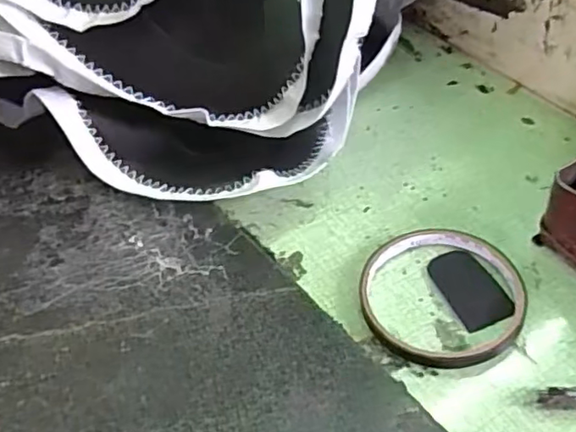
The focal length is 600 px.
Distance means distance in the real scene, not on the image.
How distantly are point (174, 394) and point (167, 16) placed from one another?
0.732 ft

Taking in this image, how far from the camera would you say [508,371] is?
0.926 ft

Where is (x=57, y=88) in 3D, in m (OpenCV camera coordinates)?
(-0.141, -0.078, 0.375)

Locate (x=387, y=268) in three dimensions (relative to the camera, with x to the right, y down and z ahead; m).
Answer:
(0.055, 0.029, 0.334)

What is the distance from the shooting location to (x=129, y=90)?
36.7 centimetres

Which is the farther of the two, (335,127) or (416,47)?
(416,47)

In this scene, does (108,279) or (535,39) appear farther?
(535,39)

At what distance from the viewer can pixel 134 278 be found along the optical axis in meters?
0.322

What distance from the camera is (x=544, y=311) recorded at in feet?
0.991

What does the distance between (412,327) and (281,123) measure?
14.4 centimetres

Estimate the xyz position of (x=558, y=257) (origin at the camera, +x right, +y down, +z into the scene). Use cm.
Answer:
(14.6, 2.2, 32.0)

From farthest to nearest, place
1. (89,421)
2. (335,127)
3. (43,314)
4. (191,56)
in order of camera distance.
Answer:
(335,127), (191,56), (43,314), (89,421)

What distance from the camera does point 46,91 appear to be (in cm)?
37.3

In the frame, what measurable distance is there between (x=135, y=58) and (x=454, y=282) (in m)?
0.227

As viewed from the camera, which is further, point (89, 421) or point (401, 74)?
point (401, 74)

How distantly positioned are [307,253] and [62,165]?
17.2 cm

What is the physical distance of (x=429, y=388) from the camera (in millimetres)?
281

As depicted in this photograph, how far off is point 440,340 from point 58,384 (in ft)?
0.598

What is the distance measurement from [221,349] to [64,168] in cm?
18.1

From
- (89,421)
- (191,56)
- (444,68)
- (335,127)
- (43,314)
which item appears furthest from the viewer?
(444,68)

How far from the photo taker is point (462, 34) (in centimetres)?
46.9

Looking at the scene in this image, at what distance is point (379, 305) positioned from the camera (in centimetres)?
31.8

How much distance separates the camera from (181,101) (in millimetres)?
370
